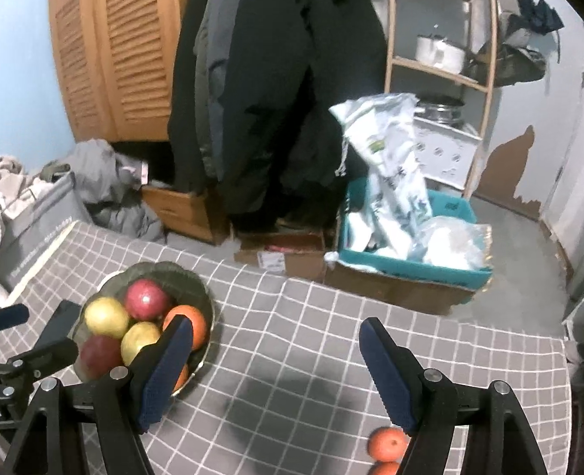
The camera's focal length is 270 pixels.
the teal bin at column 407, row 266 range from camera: 486 mm.
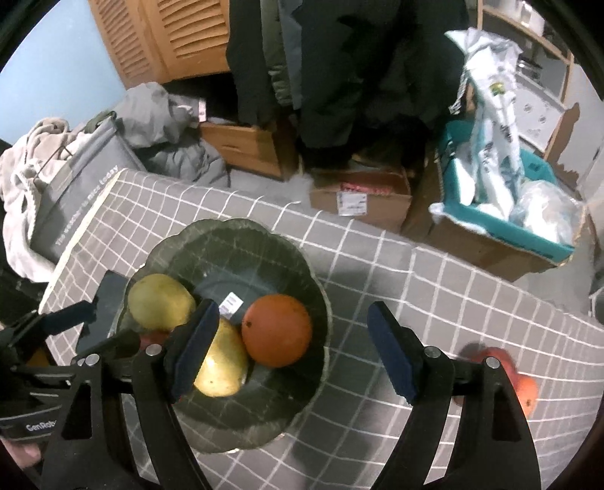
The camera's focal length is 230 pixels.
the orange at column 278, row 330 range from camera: 176 mm.
